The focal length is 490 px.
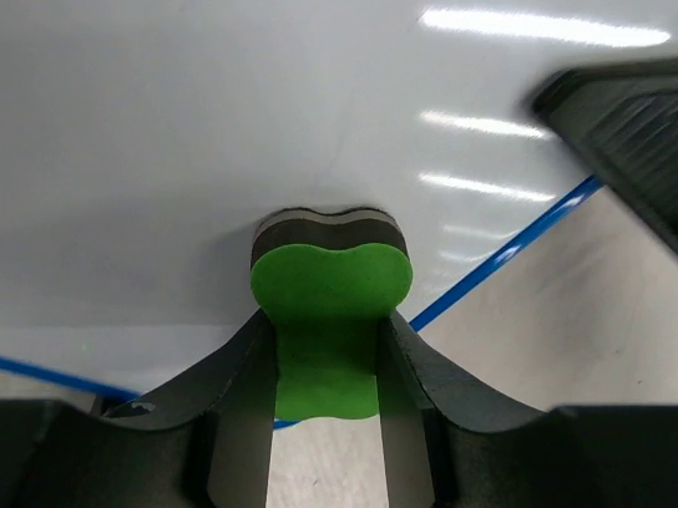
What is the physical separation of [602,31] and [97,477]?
0.413 ft

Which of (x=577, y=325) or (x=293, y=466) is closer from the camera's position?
(x=293, y=466)

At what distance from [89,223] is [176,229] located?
0.075 ft

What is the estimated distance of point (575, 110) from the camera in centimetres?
11.2

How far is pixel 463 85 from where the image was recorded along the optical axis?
114 mm

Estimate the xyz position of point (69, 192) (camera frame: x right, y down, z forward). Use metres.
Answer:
(-0.070, -0.016, 0.125)

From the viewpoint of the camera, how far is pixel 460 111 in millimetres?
118

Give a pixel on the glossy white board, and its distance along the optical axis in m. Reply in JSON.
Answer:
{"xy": [182, 140], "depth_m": 0.120}

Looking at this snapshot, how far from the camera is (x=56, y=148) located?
4.63 inches

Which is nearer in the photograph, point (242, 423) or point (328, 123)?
point (242, 423)

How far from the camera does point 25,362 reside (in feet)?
0.547

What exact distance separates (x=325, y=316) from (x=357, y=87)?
5.7cm

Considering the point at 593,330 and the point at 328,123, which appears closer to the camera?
the point at 328,123

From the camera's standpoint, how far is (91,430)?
4.0cm

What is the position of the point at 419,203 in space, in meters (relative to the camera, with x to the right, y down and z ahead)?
(0.022, -0.014, 0.134)

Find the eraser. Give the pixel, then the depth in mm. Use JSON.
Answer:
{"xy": [330, 290], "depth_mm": 121}

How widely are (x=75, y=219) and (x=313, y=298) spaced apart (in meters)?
0.068

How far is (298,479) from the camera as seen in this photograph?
9.33 inches

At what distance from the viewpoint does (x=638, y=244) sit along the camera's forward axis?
1.166 feet
